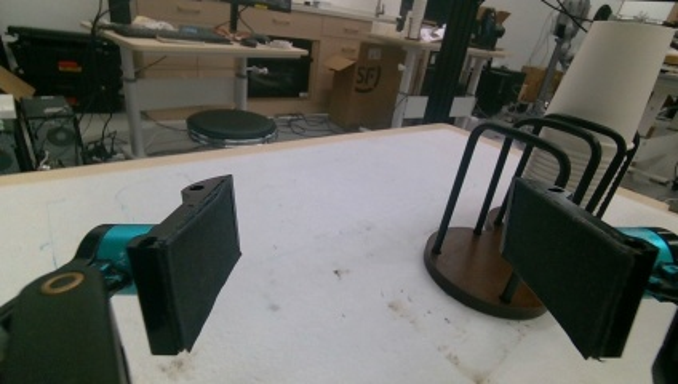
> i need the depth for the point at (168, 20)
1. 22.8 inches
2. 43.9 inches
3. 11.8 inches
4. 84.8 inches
4. 84.8 inches
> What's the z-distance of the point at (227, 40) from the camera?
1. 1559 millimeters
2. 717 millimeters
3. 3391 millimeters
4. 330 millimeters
1. 1559 millimeters
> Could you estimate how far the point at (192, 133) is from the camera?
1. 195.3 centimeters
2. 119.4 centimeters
2. 119.4 centimeters
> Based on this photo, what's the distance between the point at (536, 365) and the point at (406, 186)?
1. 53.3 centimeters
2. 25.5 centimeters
2. 25.5 centimeters
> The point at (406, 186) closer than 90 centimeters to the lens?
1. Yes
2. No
1. Yes
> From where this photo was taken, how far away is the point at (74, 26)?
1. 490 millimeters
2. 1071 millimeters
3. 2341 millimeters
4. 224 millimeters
3. 2341 millimeters
